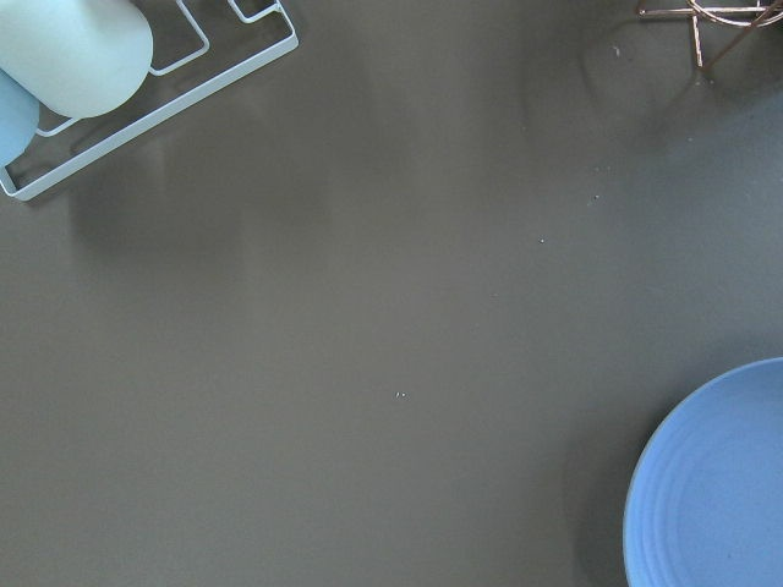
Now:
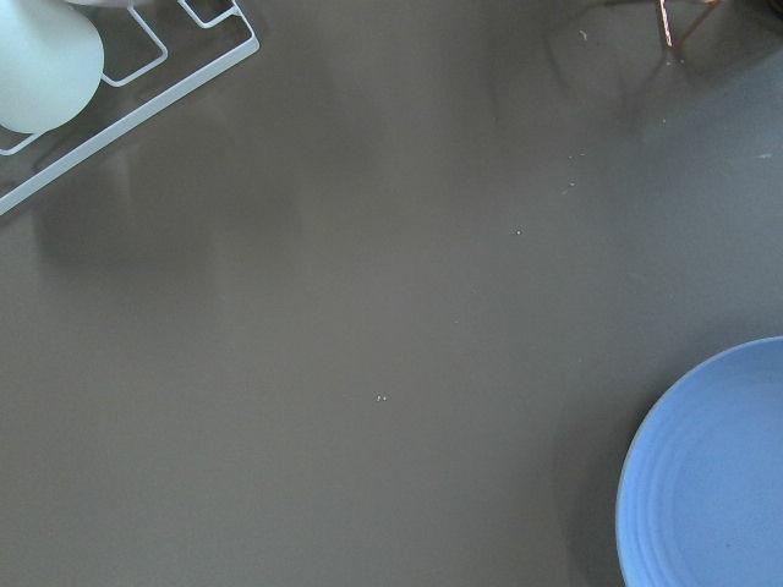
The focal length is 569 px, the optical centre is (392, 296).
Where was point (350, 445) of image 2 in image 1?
[367, 438]
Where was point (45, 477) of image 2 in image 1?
[68, 453]
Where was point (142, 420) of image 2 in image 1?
[165, 402]
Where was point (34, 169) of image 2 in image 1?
[72, 152]
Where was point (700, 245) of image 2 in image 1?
[719, 263]
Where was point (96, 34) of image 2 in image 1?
[146, 25]
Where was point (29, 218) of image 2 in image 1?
[65, 199]
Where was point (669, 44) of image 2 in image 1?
[700, 64]
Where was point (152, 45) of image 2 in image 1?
[194, 36]
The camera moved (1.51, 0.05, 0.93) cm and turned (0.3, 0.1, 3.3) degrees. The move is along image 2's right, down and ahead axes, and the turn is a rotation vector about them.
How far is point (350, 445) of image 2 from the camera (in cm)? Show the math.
Same point in image 1: (367, 438)
Lens distortion: small
Without the rotation = (367, 438) rotated by (-0.3, -0.1, -3.3) degrees = (374, 442)
Disparity in x = 374 - 350 = 24 px
Pixels from centre = 374 - 392 = -18 px
Depth = (focal length · move right - pixels from centre · move ahead) / disparity = (569 · 1.51 - (-18) · 0.93) / 24 = (859.19 - (-16.74)) / 24 = 875.93 / 24 = 36.5 cm
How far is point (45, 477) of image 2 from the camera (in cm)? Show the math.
Same point in image 1: (68, 453)
Lens distortion: small
Without the rotation = (68, 453) rotated by (-0.3, -0.1, -3.3) degrees = (76, 475)
Disparity in x = 76 - 45 = 31 px
Pixels from centre = 76 - 392 = -316 px
Depth = (focal length · move right - pixels from centre · move ahead) / disparity = (569 · 1.51 - (-316) · 0.93) / 31 = (859.19 - (-293.88)) / 31 = 1153.07 / 31 = 37.2 cm
